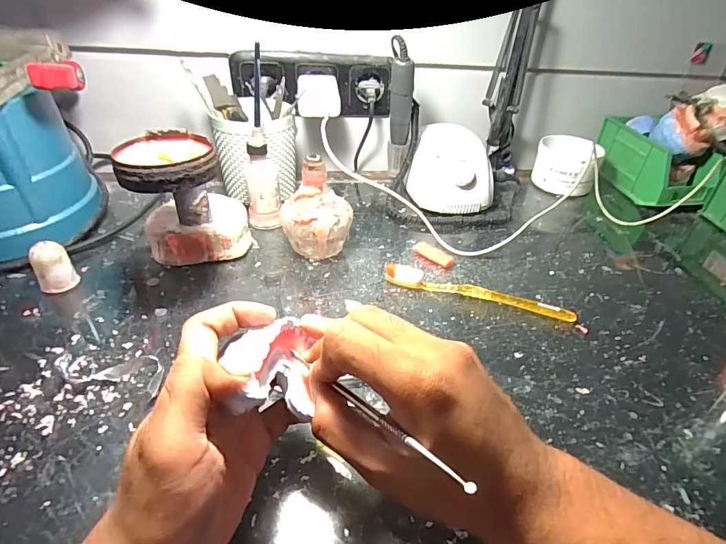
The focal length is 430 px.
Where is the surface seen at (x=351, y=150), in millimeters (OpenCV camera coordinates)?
(-15, -182, 651)

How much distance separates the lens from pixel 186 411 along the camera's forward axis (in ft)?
0.627

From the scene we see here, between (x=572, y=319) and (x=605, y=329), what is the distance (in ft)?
0.104

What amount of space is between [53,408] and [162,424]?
0.191m

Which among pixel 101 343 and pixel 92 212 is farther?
pixel 92 212

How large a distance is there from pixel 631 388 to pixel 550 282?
142 millimetres

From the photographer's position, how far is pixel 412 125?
0.554 metres

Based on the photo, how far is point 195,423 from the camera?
19.2 centimetres

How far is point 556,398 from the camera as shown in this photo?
1.104 feet

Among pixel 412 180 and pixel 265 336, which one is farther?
pixel 412 180

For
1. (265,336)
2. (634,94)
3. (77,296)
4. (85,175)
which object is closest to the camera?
(265,336)

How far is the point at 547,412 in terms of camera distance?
1.069 feet

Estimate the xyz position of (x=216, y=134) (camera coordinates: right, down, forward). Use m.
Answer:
(-0.167, -0.158, 0.512)

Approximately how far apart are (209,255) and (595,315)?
1.298 ft

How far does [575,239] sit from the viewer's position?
1.729 feet

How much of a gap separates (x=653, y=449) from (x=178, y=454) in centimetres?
31.5

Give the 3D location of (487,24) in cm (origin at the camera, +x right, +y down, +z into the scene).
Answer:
(17.5, -34.5, 58.7)

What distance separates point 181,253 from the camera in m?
0.444

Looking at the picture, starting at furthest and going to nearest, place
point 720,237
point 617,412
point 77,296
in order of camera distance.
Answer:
point 720,237 > point 77,296 > point 617,412

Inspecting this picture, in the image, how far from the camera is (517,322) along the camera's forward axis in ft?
1.325

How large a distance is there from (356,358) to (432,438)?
46 millimetres

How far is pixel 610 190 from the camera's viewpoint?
2.116 ft

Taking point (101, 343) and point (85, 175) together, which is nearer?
point (101, 343)
